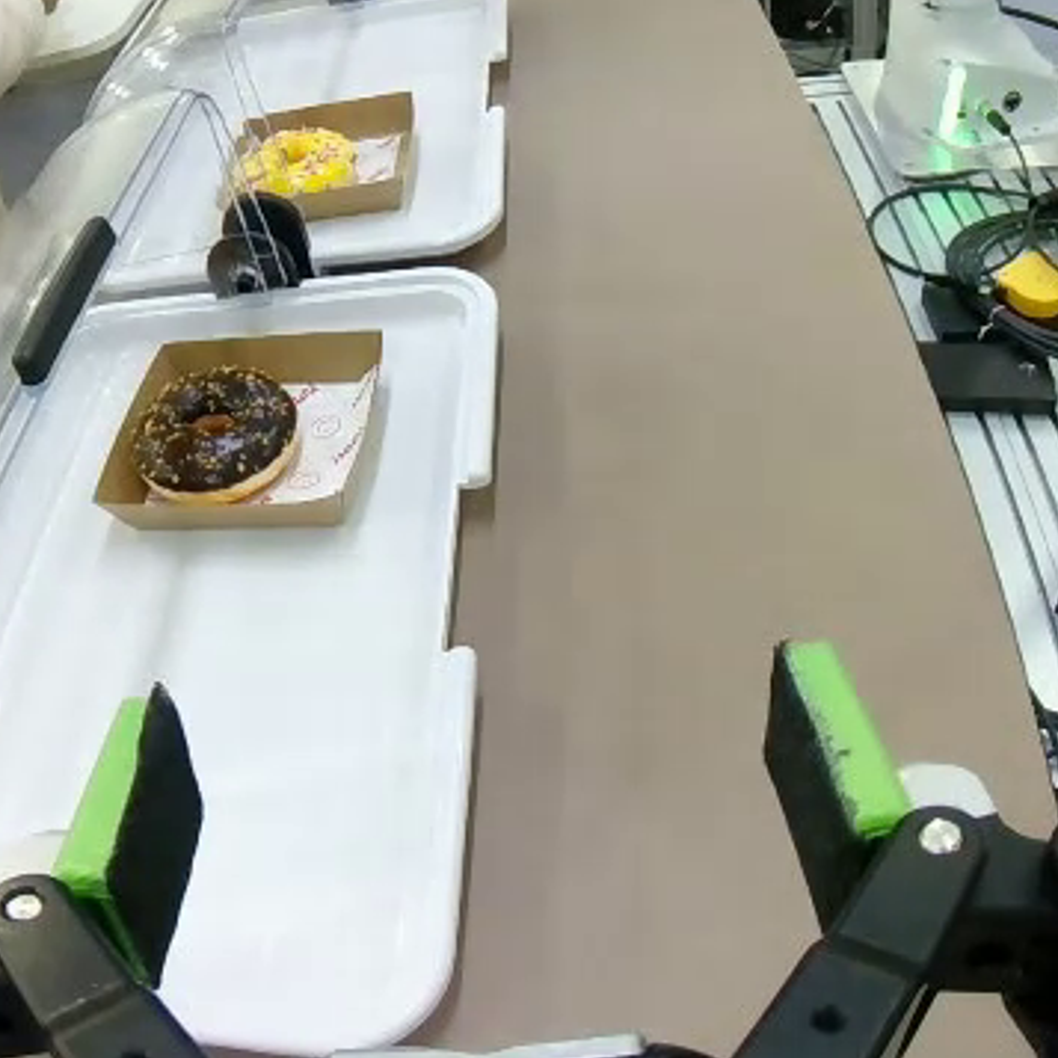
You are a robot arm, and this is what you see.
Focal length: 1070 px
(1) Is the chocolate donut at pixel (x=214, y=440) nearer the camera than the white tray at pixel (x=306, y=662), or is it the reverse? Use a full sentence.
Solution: The nearer to the camera, of the chocolate donut at pixel (x=214, y=440) and the white tray at pixel (x=306, y=662), is the white tray.
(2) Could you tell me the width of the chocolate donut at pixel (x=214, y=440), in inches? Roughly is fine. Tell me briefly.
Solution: For the chocolate donut at pixel (x=214, y=440), the width is 4in.
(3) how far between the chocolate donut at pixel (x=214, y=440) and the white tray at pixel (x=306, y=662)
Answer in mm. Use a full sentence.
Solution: distance from the chocolate donut at pixel (x=214, y=440) to the white tray at pixel (x=306, y=662) is roughly 141mm
